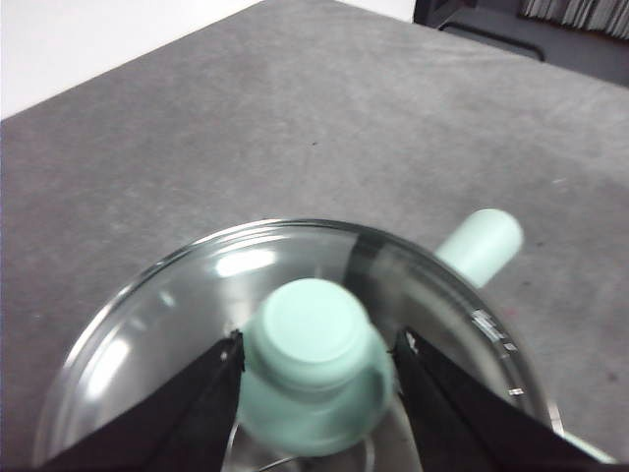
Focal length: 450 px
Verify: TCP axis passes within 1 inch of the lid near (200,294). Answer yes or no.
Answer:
No
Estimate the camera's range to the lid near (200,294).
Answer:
7.3 inches
